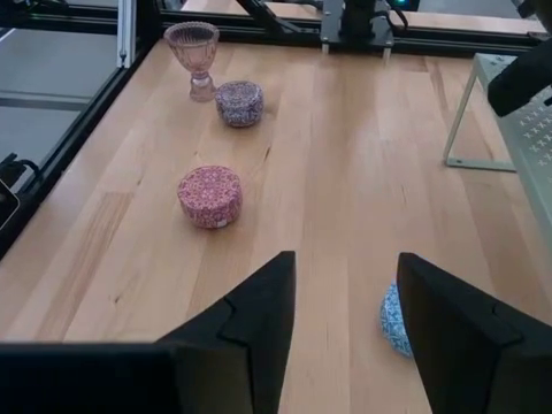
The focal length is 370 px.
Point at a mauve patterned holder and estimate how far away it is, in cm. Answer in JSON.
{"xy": [208, 190], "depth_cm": 36.9}
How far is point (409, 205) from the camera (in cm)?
42.0
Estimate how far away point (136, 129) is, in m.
0.486
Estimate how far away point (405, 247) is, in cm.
38.1
